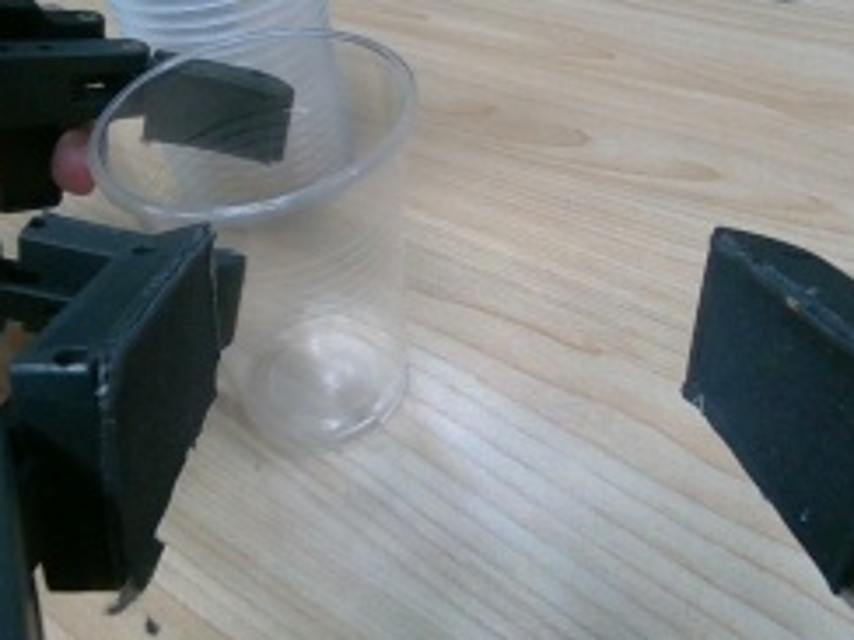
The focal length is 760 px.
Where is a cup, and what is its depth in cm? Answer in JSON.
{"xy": [292, 155], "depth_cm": 20.8}
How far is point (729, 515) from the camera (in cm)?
18.0
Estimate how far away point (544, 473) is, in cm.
19.4
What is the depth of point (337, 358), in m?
0.186
